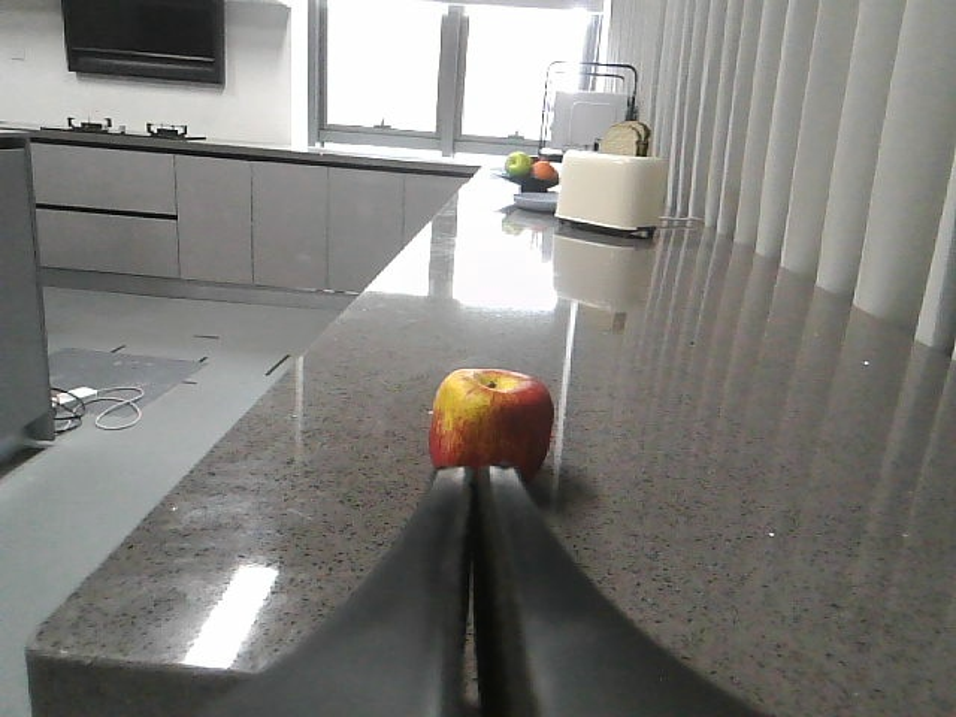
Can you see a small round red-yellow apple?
yes
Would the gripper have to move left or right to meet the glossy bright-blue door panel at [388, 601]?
glossy bright-blue door panel not visible
